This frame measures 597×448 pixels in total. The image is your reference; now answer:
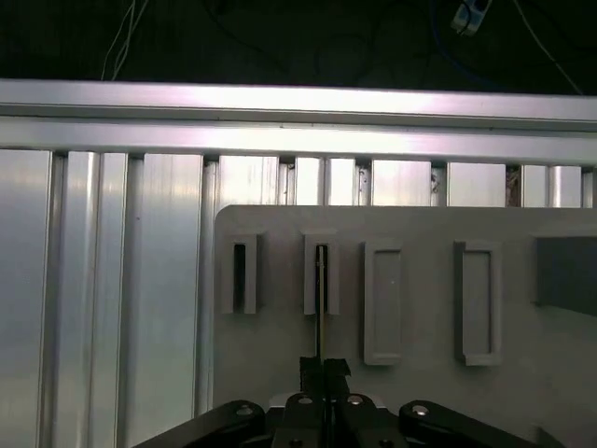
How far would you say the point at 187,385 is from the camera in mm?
189

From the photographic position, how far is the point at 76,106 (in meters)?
0.192

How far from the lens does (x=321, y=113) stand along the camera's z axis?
7.61 inches

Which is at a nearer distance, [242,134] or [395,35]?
[242,134]

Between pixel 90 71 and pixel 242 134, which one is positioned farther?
pixel 90 71

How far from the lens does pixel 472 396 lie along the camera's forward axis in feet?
0.596

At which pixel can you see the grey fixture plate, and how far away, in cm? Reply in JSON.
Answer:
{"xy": [420, 393], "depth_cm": 18.2}

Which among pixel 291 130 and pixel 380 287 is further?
pixel 291 130

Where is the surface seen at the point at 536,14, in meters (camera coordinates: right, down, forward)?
(0.683, -0.613, 1.041)

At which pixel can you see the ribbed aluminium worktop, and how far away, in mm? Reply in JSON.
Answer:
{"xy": [122, 299], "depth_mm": 192}

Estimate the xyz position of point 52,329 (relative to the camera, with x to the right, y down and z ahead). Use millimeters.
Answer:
(-127, 52, 191)

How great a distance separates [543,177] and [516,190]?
1.5 centimetres

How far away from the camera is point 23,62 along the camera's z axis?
1.045 meters

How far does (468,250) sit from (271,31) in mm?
1044

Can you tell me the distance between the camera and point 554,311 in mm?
184

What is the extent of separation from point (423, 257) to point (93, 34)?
1.218 metres

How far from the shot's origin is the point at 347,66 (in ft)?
3.396

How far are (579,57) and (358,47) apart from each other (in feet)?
2.074

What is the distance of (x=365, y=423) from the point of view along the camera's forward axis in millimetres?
100
